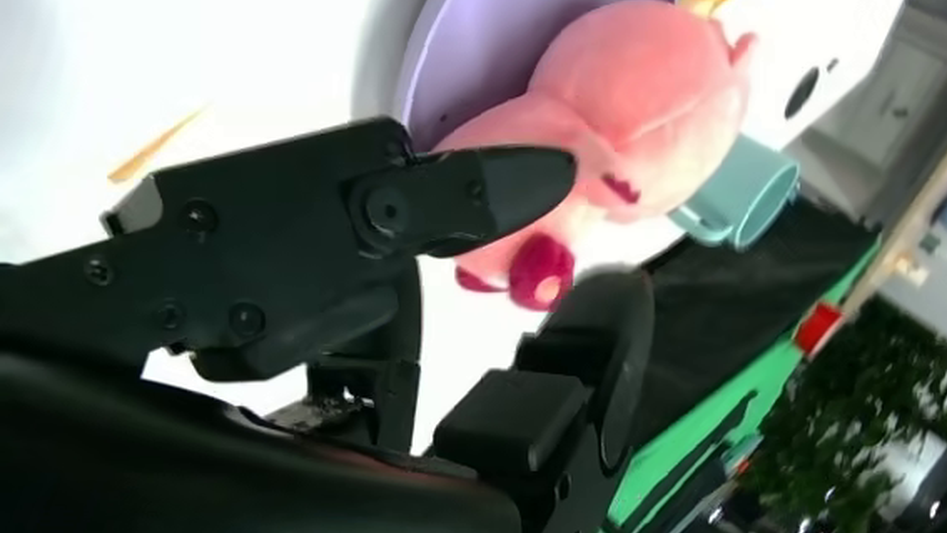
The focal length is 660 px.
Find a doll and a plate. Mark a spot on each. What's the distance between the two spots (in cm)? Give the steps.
Doll: at (643, 89), depth: about 29.8 cm
Plate: at (520, 7), depth: about 31.7 cm
Offset in the image plane: about 7.4 cm
Depth offset = 31.7 - 29.8 = 1.9 cm
Straight-line distance = sqrt(offset in the image plane^2 + depth offset^2) = sqrt(7.4^2 + 1.9^2) = 7.6 cm
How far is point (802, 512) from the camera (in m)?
4.014
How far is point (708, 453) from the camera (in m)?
1.334
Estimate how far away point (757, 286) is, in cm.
104.2
